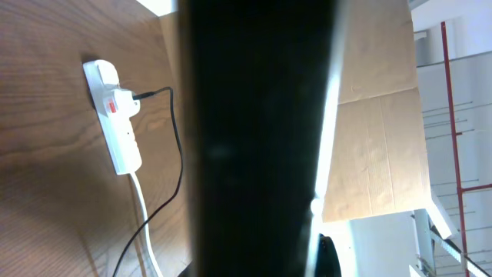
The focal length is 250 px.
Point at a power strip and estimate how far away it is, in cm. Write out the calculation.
Pixel: (117, 106)
Edge pixels: (103, 60), (137, 169)
Span in the image = √((137 − 103)² + (169 − 60)²) = 114 px
True span ≈ 20.2 cm
Depth = focal length × true span ÷ span in the image = 250 × 20.2 ÷ 114 = 44.3 cm
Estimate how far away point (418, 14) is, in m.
2.233
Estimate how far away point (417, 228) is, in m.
3.335
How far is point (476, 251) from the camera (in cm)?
293.3
